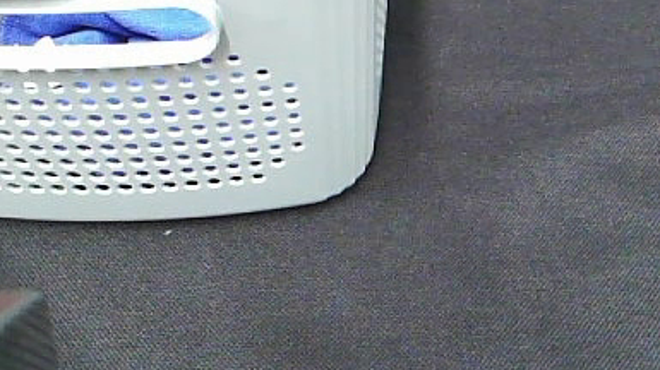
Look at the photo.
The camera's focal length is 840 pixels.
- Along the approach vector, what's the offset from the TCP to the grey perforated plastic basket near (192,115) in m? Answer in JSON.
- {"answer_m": 0.237}
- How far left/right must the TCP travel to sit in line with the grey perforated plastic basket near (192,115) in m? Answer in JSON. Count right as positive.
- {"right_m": -0.082}
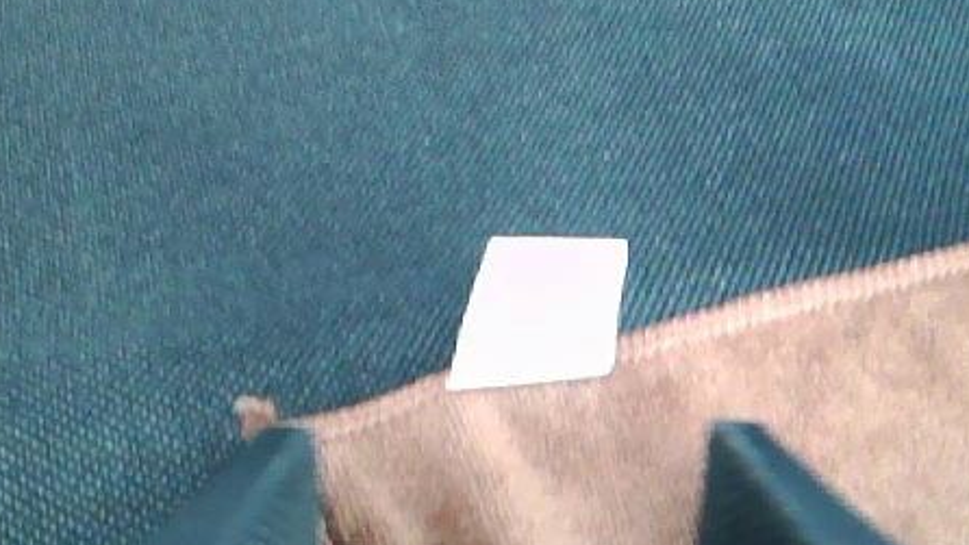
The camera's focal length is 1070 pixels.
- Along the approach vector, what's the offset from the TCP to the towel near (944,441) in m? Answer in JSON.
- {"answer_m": 0.063}
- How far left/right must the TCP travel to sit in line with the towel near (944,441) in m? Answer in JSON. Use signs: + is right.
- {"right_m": 0.079}
